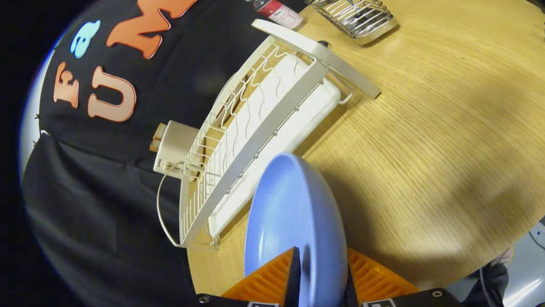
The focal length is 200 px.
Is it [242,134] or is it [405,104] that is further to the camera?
[242,134]

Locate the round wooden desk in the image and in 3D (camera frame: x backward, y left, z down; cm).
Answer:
[458,121], at (-10.2, -13.3, -3.1)

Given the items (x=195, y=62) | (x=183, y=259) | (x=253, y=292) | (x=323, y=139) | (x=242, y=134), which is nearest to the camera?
(x=253, y=292)

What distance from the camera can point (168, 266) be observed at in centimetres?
73.5

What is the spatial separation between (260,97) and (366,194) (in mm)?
309

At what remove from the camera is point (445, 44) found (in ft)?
0.41

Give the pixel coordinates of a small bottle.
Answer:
(274, 8)

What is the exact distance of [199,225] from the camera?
26.9 centimetres

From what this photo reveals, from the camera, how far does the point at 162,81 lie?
0.70 meters

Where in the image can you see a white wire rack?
(246,127)

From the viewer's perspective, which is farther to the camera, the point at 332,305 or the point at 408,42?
the point at 408,42

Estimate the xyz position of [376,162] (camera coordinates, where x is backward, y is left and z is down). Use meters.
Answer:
(-0.148, -0.082, 0.008)

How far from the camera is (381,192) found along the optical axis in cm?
13.4

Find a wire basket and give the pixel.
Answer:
(353, 9)

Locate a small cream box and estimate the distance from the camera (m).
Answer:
(174,146), 0.547 m

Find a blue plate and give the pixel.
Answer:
(293, 227)

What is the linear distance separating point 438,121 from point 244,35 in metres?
0.74

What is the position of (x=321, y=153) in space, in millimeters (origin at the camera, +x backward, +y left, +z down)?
(-202, -49, -1)

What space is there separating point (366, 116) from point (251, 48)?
673mm

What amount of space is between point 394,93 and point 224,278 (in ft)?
1.33

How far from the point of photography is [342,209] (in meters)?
0.16

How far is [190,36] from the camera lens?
23.33 inches

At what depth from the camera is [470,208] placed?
0.250 feet
